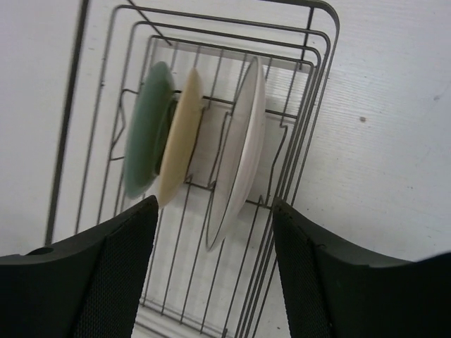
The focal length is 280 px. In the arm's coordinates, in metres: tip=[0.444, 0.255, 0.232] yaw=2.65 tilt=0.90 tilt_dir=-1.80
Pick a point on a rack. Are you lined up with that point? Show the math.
Rack: at (213, 292)
Going straight down, the gripper lands at: (272, 182)
Offset right in the picture ≈ -0.080 m
Offset up in the picture ≈ -0.155 m
Picture right, in the arm's axes = (cos(yaw), sin(yaw)) = (cos(2.65), sin(2.65)) = (-0.882, 0.472)
Picture up, in the arm's axes = (-sin(yaw), cos(yaw)) = (-0.472, -0.882)
Move = offset right * picture right + offset up * picture up = -0.080 * (-0.882, 0.472) + (-0.155) * (-0.472, -0.882) = (0.144, 0.099) m
Target = tip + move = (0.444, 0.255) + (0.144, 0.099) = (0.588, 0.354) m
Length of the move = sqrt(0.144^2 + 0.099^2) = 0.175 m
Lined up (within 0.02 m)? 0.175 >= 0.02, so no
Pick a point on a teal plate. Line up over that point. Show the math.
Teal plate: at (153, 107)
Going straight down, the gripper lands at: (272, 182)
Offset right in the picture ≈ -0.084 m
Offset up in the picture ≈ 0.072 m
Picture right, in the arm's axes = (cos(yaw), sin(yaw)) = (cos(2.65), sin(2.65)) = (-0.882, 0.472)
Picture up, in the arm's axes = (-sin(yaw), cos(yaw)) = (-0.472, -0.882)
Move = offset right * picture right + offset up * picture up = -0.084 * (-0.882, 0.472) + 0.072 * (-0.472, -0.882) = (0.040, -0.103) m
Target = tip + move = (0.444, 0.255) + (0.040, -0.103) = (0.484, 0.152) m
Length of the move = sqrt(0.040^2 + (-0.103)^2) = 0.110 m
Lined up to begin with (within 0.02 m)? 0.110 >= 0.02, so no
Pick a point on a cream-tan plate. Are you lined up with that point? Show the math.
Cream-tan plate: at (180, 141)
Going straight down, the gripper lands at: (272, 182)
Offset right in the picture ≈ -0.059 m
Offset up in the picture ≈ 0.042 m
Picture right, in the arm's axes = (cos(yaw), sin(yaw)) = (cos(2.65), sin(2.65)) = (-0.882, 0.472)
Picture up, in the arm's axes = (-sin(yaw), cos(yaw)) = (-0.472, -0.882)
Move = offset right * picture right + offset up * picture up = -0.059 * (-0.882, 0.472) + 0.042 * (-0.472, -0.882) = (0.032, -0.065) m
Target = tip + move = (0.444, 0.255) + (0.032, -0.065) = (0.476, 0.190) m
Length of the move = sqrt(0.032^2 + (-0.065)^2) = 0.072 m
Lined up (within 0.02 m)? 0.072 >= 0.02, so no
